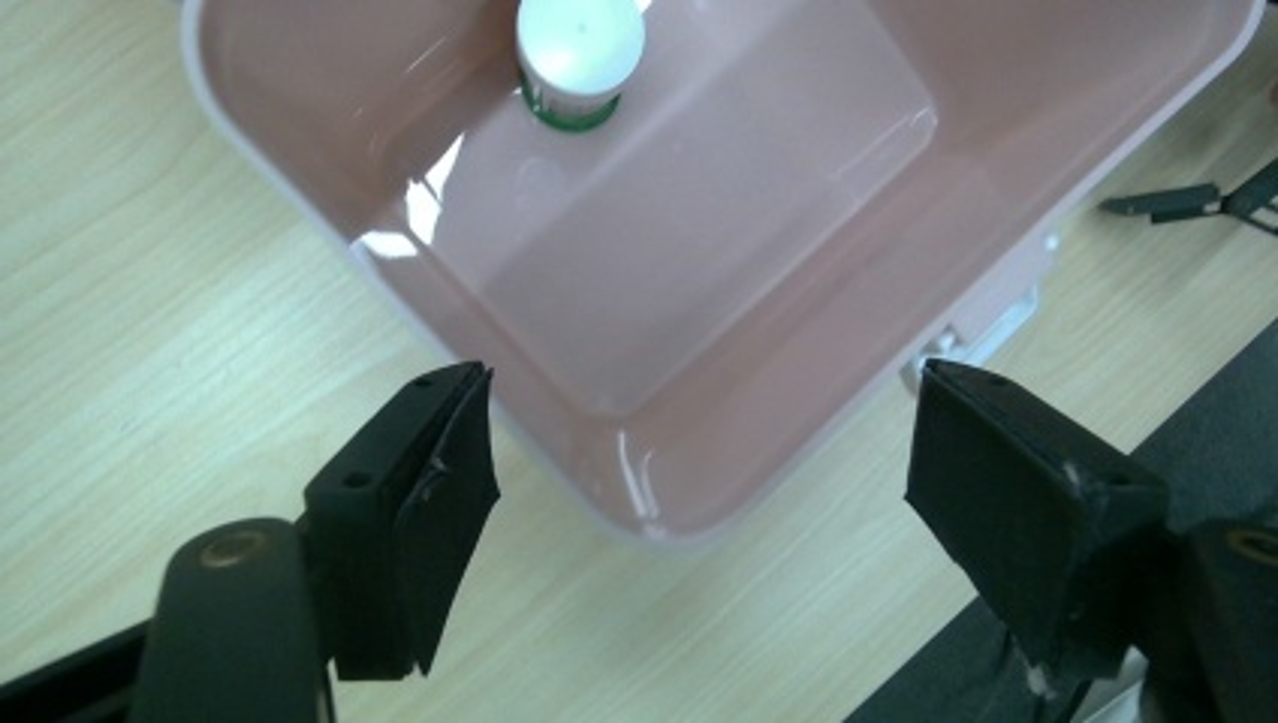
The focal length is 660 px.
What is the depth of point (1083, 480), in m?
0.066
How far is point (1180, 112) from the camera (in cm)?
30.7
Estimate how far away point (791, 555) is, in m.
0.295
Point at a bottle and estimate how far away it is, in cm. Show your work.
Pixel: (580, 52)
Opposite edges: (519, 66), (637, 66)
Span in the image = 637 - 519 = 118 px
Actual span ≈ 3.7 cm
Depth = focal length · actual span / span in the image = 660 · 3.7 / 118 = 20.7 cm
